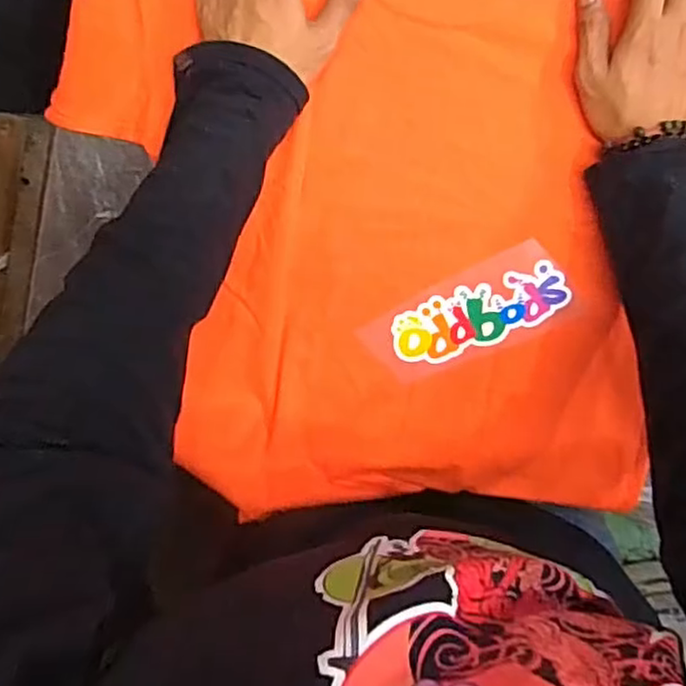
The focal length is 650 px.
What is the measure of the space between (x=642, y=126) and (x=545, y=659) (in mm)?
331

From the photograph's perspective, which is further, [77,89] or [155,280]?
[77,89]

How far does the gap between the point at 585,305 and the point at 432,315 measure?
12.2 centimetres

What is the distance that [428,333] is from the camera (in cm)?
53.2

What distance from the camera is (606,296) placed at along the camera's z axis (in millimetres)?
507

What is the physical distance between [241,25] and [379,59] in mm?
108

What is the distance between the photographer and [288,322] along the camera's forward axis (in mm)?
544

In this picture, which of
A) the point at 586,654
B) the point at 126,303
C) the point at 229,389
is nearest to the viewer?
the point at 586,654

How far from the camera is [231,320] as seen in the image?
1.799ft

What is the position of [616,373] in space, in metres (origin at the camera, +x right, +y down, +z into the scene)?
(0.222, 0.023, 0.527)

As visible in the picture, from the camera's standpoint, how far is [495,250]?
505mm

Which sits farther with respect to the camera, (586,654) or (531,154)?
(531,154)

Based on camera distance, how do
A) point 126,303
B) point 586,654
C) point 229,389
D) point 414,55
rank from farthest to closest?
point 229,389
point 414,55
point 126,303
point 586,654

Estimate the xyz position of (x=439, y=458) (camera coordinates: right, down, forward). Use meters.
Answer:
(0.082, 0.091, 0.564)

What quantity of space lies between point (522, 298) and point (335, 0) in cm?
26.9

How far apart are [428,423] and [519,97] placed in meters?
0.273

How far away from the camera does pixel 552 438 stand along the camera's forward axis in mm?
552

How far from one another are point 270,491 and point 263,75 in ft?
1.023

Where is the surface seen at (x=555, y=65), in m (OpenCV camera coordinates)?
(0.162, -0.210, 0.455)

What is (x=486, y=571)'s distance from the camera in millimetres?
368

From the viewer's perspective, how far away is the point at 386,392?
552 millimetres

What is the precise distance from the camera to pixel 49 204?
1.746 feet
